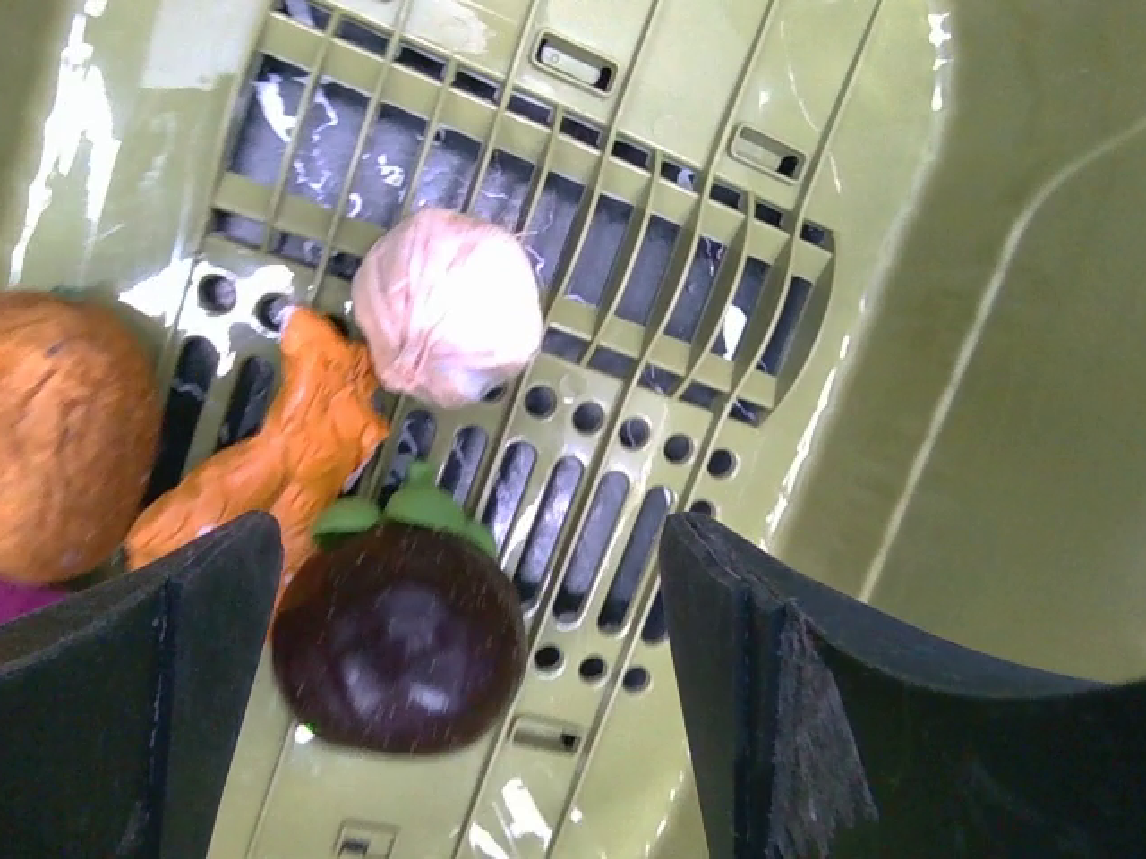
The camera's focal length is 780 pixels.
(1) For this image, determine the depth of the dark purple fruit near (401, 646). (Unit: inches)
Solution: Maybe 7.0 in.
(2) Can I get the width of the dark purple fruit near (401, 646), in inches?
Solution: 2.4 in wide.
